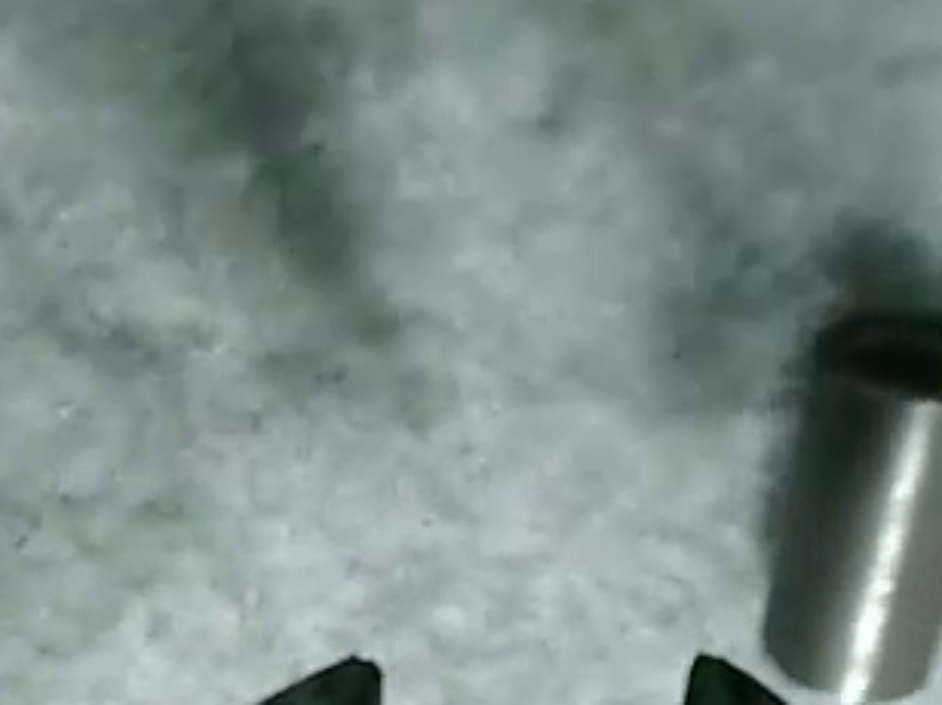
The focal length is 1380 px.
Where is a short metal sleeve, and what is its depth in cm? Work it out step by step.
Location: (879, 507)
Opposite edges: (825, 692), (926, 310)
Size in the image = √((926 − 825)² + (692 − 310)²) = 395 px
Actual size ≈ 3.9 cm
Depth = focal length × actual size ÷ size in the image = 1380 × 3.9 ÷ 395 = 13.6 cm
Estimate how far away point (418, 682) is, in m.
0.160
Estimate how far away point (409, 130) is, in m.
0.131
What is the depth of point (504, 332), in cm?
13.9
